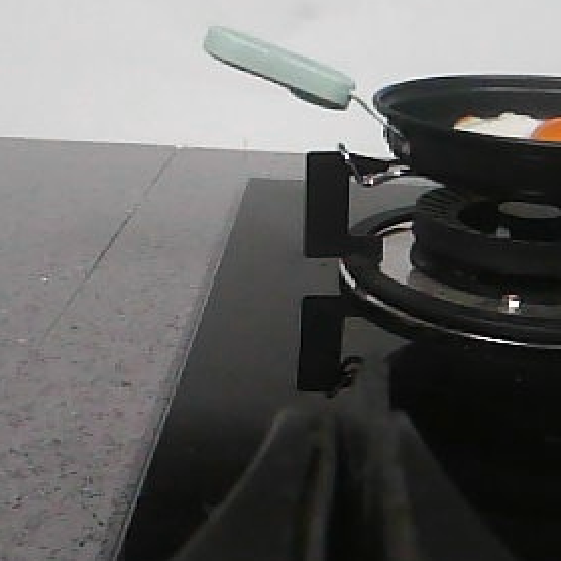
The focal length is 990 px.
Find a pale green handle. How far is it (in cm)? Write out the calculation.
Pixel: (279, 65)
Edges: (206, 32), (353, 100)
Span in the image = √((353 - 206)² + (100 - 32)²) = 162 px
Actual span ≈ 6.5 cm
Distance = focal length × actual span / span in the image = 990 × 6.5 / 162 = 39.7 cm
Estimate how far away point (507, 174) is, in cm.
38.1
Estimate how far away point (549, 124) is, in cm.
44.6
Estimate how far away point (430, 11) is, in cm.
70.2
